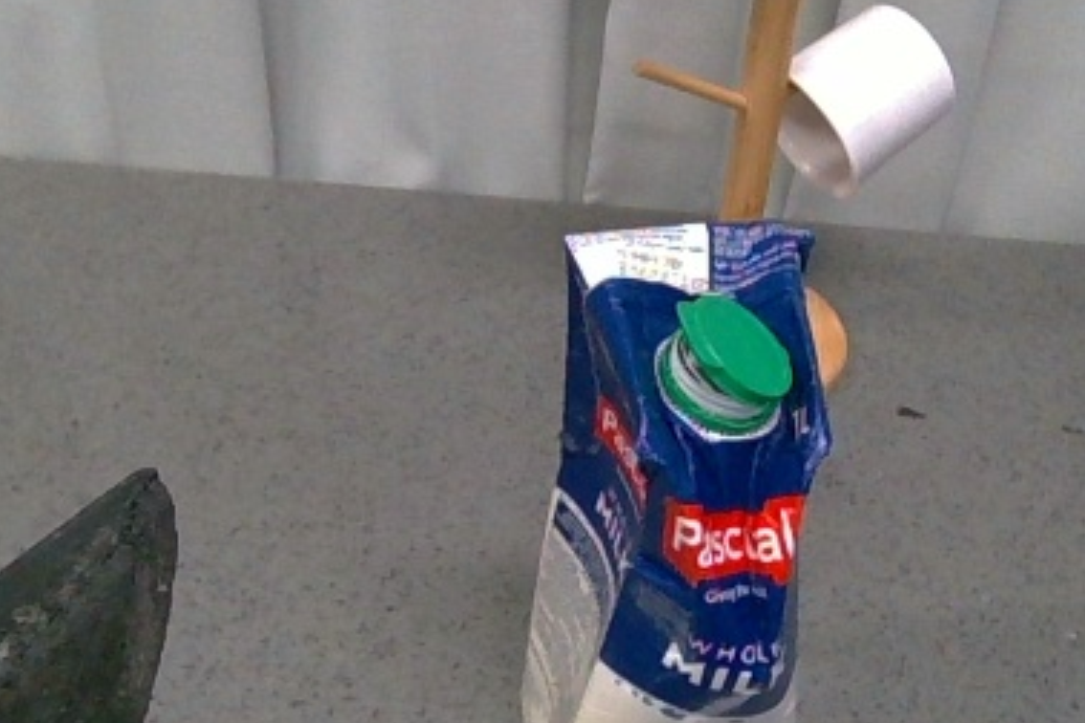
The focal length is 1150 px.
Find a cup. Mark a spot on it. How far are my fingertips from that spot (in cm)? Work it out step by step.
Where the fingertips would meet: at (654, 513), depth ≈ 10.2 cm
Cup: at (874, 84), depth ≈ 51.8 cm
Ahead = object depth − fingertip depth = 51.8 − 10.2 = 41.6 cm
Right of the fingertips ≈ 14.2 cm
Down from the fingertips ≈ -11.8 cm
Straight-line distance = √(ahead² + right² + down²) = √(41.6² + 14.2² + (-11.8)²) = 45.5 cm
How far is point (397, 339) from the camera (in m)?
0.597
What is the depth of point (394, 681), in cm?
42.1
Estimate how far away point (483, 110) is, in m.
0.700
